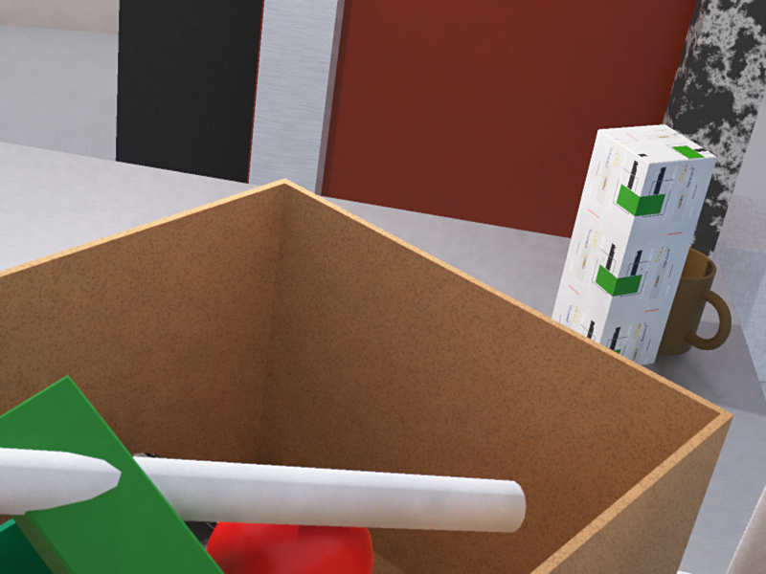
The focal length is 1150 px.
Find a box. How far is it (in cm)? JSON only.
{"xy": [632, 237], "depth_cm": 89.5}
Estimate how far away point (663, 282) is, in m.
0.940
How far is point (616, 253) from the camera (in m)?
0.908
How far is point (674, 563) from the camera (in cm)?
57.4
